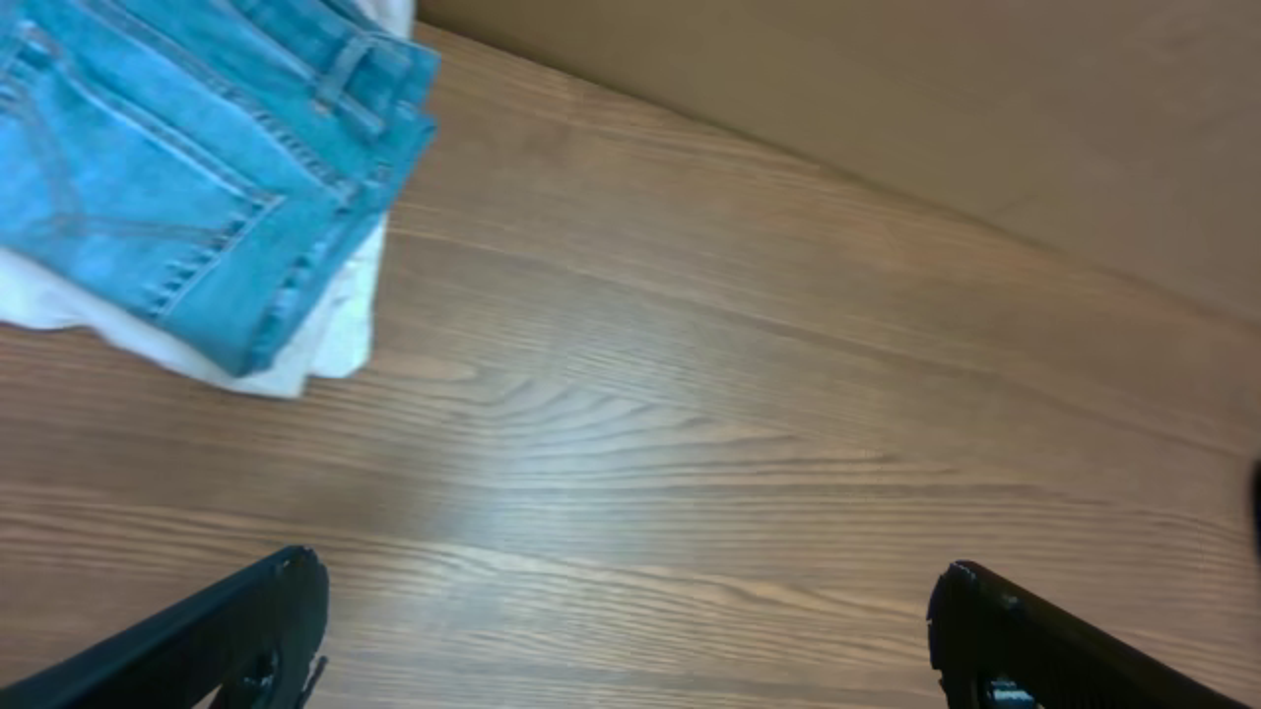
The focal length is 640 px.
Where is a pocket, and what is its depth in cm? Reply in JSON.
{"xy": [129, 207], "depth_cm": 32.6}
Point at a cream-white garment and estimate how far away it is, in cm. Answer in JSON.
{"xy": [46, 304], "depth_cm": 35.1}
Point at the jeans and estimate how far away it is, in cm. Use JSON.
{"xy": [217, 128], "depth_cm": 34.7}
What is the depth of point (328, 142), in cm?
35.3
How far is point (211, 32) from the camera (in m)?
0.347
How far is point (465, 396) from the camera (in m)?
0.454
